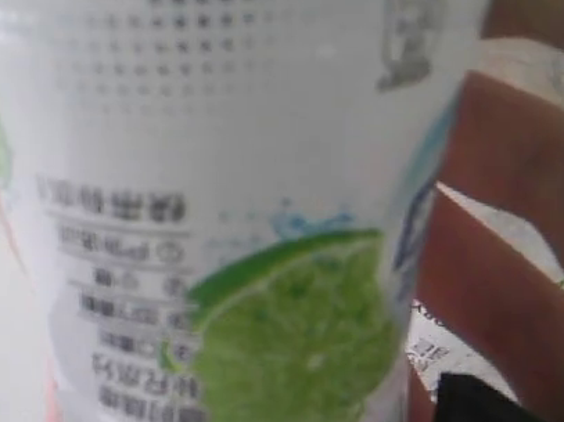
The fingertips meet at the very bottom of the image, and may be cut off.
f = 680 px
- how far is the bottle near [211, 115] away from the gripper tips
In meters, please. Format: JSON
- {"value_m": 0.073}
